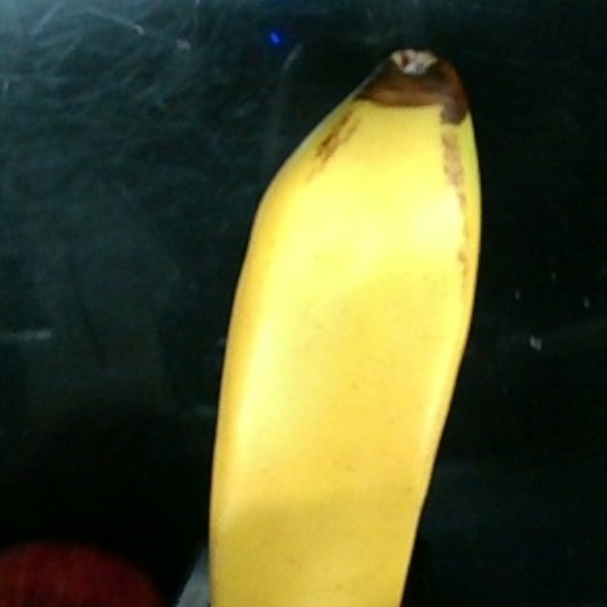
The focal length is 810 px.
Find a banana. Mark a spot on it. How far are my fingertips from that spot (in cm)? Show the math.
Where the fingertips would meet: at (314, 586), depth ≈ 16.4 cm
Banana: at (361, 268), depth ≈ 10.4 cm
Forward = object depth - fingertip depth = 10.4 - 16.4 = -6.0 cm
Right of the fingertips ≈ 1.0 cm
Down from the fingertips ≈ -6.4 cm
Straight-line distance = √(forward² + right² + down²) = √((-6.0)² + 1.0² + (-6.4)²) = 8.8 cm
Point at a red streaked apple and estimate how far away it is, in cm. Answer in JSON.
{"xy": [34, 603], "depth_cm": 19.5}
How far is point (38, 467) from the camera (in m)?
0.22
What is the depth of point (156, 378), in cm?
21.2
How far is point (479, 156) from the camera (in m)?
0.20
